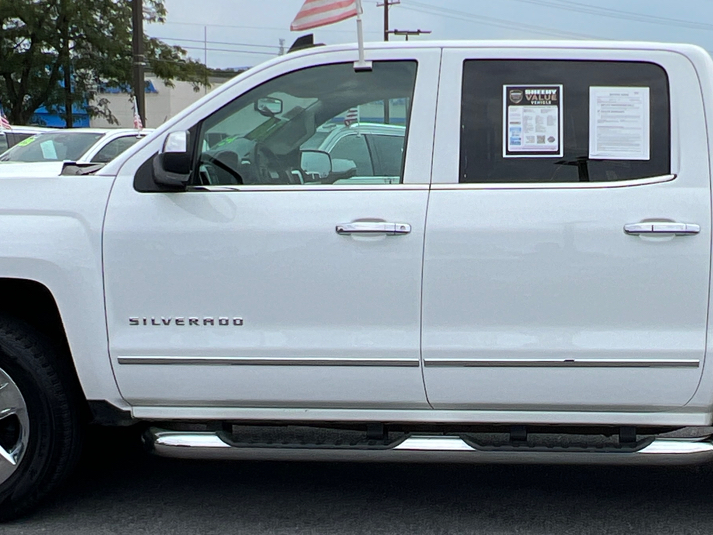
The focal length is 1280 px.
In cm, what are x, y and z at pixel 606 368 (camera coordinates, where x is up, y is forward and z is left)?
(-38, 470, -93)

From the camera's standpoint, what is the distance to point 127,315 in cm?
506

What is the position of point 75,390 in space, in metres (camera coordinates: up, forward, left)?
(-0.49, 5.27, 1.11)

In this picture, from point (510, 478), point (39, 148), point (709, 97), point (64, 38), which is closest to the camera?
point (709, 97)

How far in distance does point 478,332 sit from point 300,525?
1.10 metres

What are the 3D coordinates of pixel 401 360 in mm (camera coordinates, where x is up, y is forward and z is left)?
(-352, 4847, -171)

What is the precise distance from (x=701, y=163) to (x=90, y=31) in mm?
29320

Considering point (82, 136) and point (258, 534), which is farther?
point (82, 136)

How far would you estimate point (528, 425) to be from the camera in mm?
4865

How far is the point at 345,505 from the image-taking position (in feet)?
17.8

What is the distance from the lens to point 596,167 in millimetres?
4787

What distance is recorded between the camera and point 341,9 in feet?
18.3

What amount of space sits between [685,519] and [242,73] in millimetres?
2519

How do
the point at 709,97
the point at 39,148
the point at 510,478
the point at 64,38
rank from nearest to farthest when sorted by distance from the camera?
the point at 709,97 → the point at 510,478 → the point at 39,148 → the point at 64,38

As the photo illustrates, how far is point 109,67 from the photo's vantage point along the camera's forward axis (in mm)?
32872

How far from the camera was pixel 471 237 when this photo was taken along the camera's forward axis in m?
4.77

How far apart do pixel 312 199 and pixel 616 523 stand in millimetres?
1779

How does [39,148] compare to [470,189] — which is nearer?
[470,189]

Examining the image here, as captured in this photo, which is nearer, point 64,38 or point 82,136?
point 82,136

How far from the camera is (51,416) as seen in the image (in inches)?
202

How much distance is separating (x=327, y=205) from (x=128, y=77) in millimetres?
29384

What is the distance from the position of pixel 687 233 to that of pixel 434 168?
99 centimetres

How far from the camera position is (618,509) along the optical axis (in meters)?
5.28
